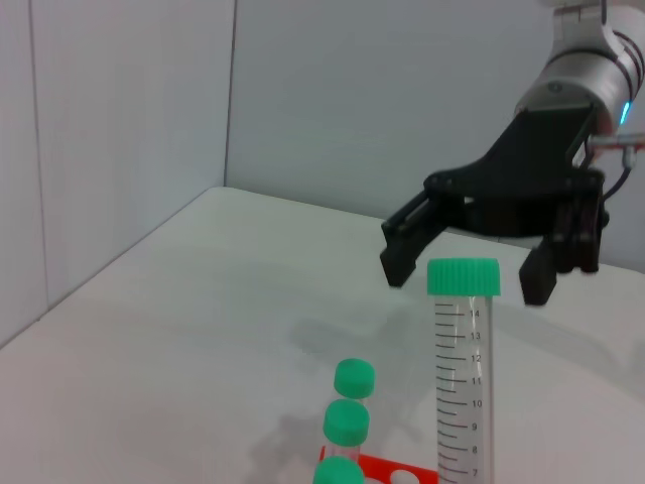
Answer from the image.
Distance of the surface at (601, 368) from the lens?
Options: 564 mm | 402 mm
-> 564 mm
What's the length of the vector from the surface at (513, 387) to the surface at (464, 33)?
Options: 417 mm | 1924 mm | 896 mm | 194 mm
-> 417 mm
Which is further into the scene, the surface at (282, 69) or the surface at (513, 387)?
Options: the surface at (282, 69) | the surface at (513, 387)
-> the surface at (282, 69)
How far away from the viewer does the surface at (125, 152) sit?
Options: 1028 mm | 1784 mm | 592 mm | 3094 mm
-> 592 mm
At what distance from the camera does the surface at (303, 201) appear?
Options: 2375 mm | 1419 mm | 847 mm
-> 847 mm
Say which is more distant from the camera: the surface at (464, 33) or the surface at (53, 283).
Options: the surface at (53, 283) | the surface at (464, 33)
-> the surface at (464, 33)
